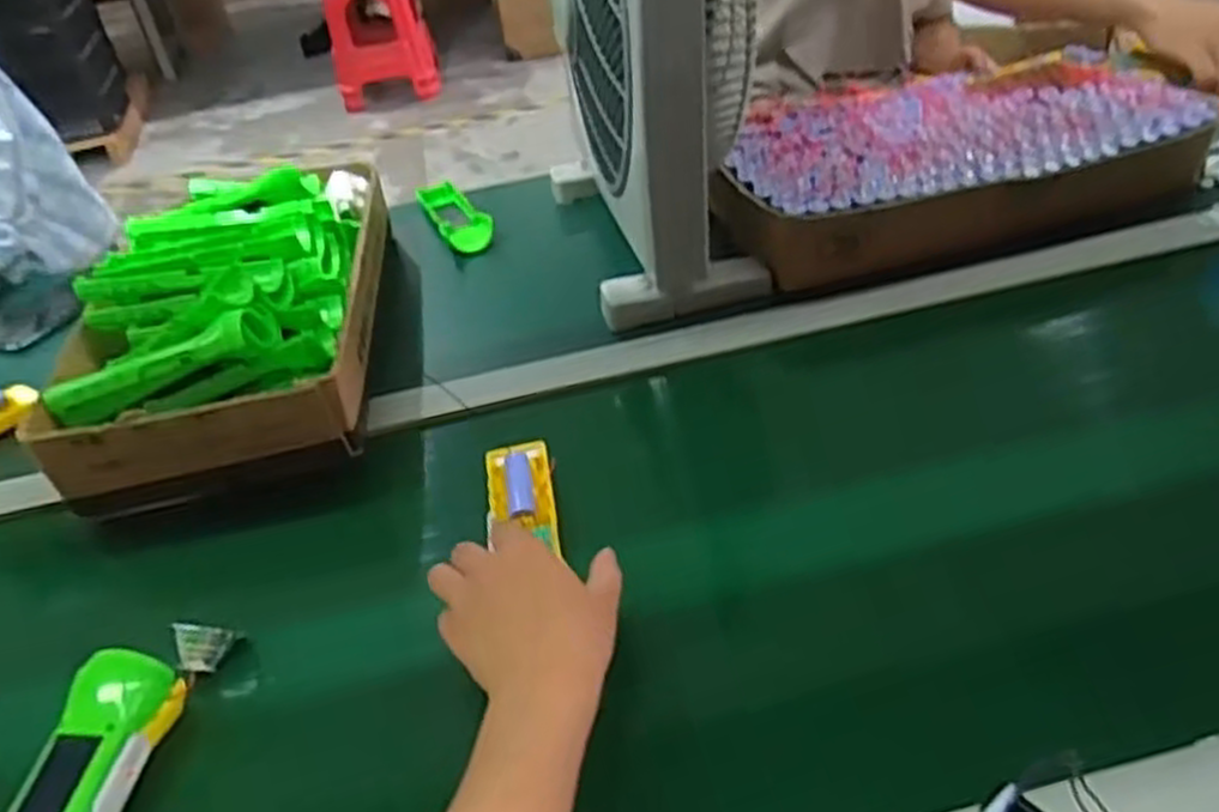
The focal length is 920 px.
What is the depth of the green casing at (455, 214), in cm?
99.1
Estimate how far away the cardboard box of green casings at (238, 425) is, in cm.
78.0
